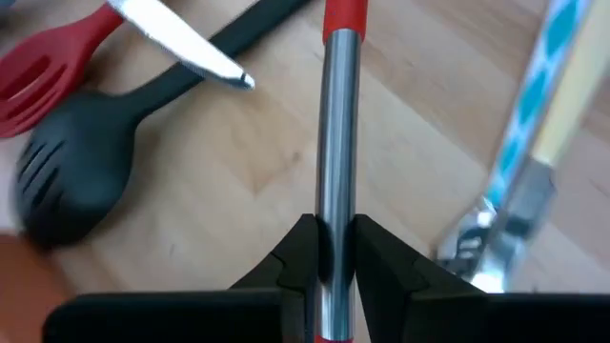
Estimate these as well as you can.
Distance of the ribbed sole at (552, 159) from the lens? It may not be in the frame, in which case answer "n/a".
n/a

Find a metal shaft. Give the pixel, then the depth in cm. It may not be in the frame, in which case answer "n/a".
(335, 143), 9.9 centimetres

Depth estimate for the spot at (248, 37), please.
17.1 centimetres.

